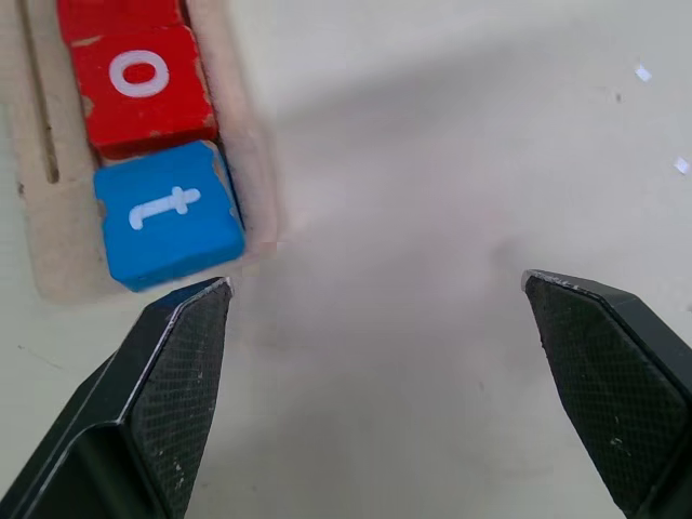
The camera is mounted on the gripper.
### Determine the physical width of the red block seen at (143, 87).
3.1 centimetres

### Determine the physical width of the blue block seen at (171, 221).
3.1 centimetres

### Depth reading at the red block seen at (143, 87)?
11.0 centimetres

